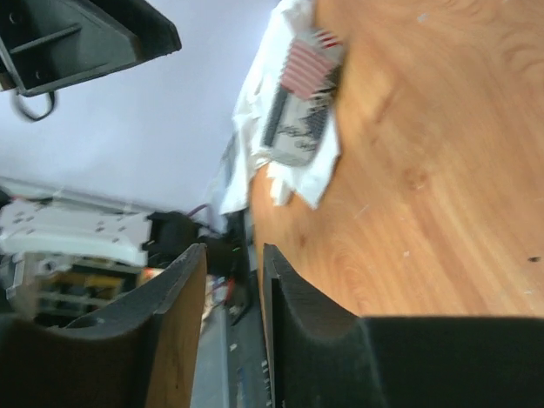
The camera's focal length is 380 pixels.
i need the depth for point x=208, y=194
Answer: about 913 millimetres
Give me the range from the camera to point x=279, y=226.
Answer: about 495 millimetres
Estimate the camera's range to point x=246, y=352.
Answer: about 496 millimetres
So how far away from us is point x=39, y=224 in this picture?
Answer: about 474 millimetres
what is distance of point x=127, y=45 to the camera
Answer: about 166 millimetres
